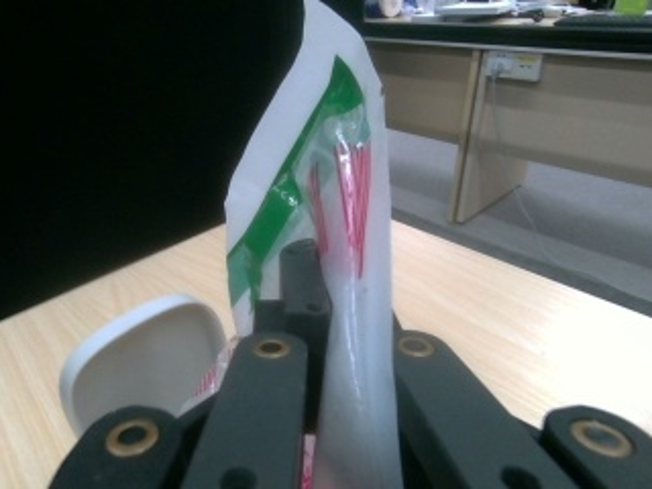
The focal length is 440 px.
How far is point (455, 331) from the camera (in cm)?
41.5
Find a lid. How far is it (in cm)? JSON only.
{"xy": [151, 357], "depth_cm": 18.9}
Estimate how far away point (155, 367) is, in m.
0.193
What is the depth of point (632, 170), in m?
1.345
